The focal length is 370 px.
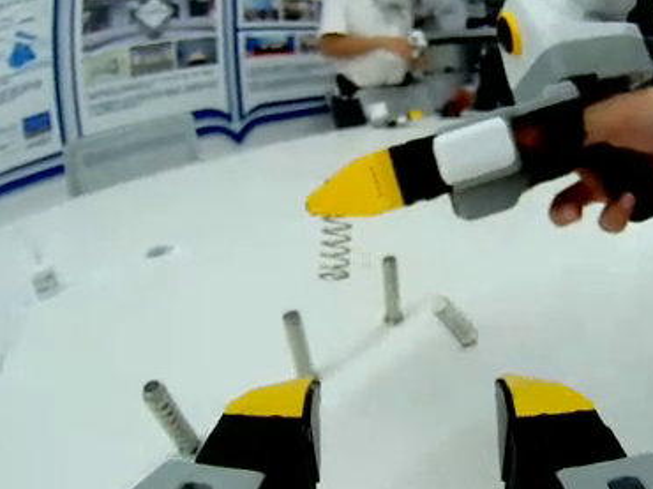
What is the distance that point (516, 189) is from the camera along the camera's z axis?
0.147 meters

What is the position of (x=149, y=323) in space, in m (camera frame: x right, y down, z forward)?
(-0.174, 0.079, 0.331)

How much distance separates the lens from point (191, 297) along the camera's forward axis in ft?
1.219

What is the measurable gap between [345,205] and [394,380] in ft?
0.464

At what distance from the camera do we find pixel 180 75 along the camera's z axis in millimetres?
1922

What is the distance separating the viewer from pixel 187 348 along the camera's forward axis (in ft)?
0.970

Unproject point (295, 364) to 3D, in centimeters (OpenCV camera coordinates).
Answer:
(-2.3, 8.0, 24.2)

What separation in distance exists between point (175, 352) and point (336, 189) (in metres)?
0.220

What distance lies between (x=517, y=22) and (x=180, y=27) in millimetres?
2231

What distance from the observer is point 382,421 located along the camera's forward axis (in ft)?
0.694

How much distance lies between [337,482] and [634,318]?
265 millimetres

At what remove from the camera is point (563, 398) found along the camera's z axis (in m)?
0.079

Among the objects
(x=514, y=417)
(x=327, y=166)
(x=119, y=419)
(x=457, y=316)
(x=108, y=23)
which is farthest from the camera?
(x=108, y=23)

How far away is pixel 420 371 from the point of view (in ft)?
0.802

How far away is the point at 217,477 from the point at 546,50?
0.188 m

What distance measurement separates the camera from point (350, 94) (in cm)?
152.2

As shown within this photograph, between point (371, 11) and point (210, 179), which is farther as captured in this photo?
point (371, 11)

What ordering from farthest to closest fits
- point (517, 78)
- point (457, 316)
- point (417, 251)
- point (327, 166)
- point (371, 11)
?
point (371, 11) → point (327, 166) → point (417, 251) → point (457, 316) → point (517, 78)

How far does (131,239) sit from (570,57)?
59.3 centimetres

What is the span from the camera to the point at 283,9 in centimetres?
213.9

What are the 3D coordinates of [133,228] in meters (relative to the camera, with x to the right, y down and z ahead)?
(-0.332, -0.018, 0.580)

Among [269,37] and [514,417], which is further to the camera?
[269,37]

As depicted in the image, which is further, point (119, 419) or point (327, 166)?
point (327, 166)
